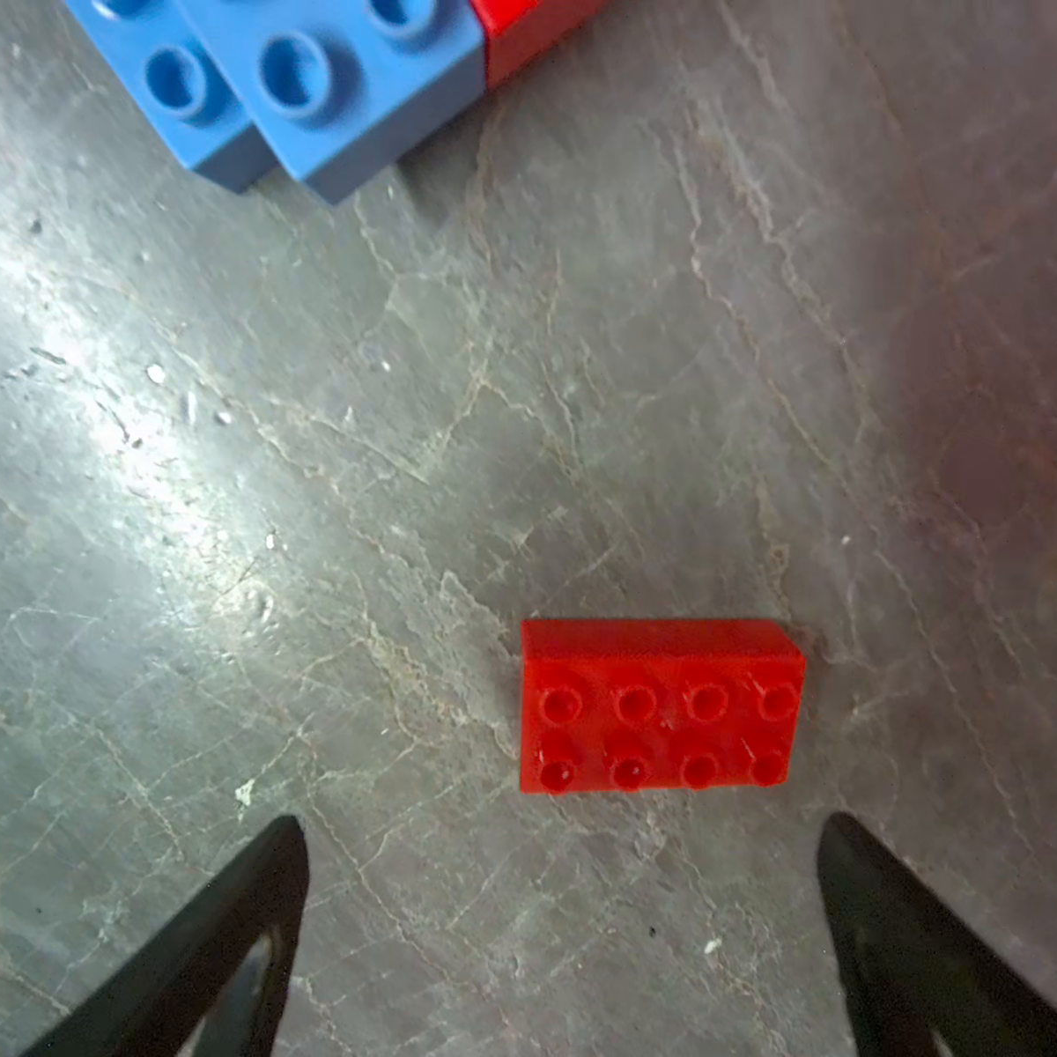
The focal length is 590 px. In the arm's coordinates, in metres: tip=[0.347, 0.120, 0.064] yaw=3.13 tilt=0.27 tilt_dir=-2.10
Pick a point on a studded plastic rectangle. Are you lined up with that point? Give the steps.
Studded plastic rectangle: at (657, 702)
Going straight down, the gripper lands at: (544, 730)
Gap right in the image ≈ 0.025 m
Gap up in the image ≈ 0.005 m
Image right, in the arm's axes = (cos(yaw), sin(yaw)) = (cos(3.13), sin(3.13)) = (-1.000, 0.012)
Image up, in the arm's axes = (-sin(yaw), cos(yaw)) = (-0.012, -1.000)
Move = gap right × image right + gap up × image up = 0.025 × (-1.000, 0.012) + 0.005 × (-0.012, -1.000) = (-0.025, -0.005) m
New position = tip + move = (0.347, 0.120) + (-0.025, -0.005) = (0.322, 0.115) m
Distance to move = √((-0.025)² + (-0.005)²) = 0.025 m
Lined up (within 0.02 m)? 0.025 ≥ 0.02, so no
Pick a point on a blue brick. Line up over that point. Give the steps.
Blue brick: at (152, 49)
Going straight down, the gripper lands at: (544, 730)
Gap right in the image ≈ -0.058 m
Gap up in the image ≈ 0.112 m
Image right, in the arm's axes = (cos(yaw), sin(yaw)) = (cos(3.13), sin(3.13)) = (-1.000, 0.012)
Image up, in the arm's axes = (-sin(yaw), cos(yaw)) = (-0.012, -1.000)
Move = gap right × image right + gap up × image up = -0.058 × (-1.000, 0.012) + 0.112 × (-0.012, -1.000) = (0.057, -0.113) m
New position = tip + move = (0.347, 0.120) + (0.057, -0.113) = (0.404, 0.007) m
Distance to move = √(0.057² + (-0.113)²) = 0.127 m
Lined up before the move (within 0.02 m)? 0.127 ≥ 0.02, so no
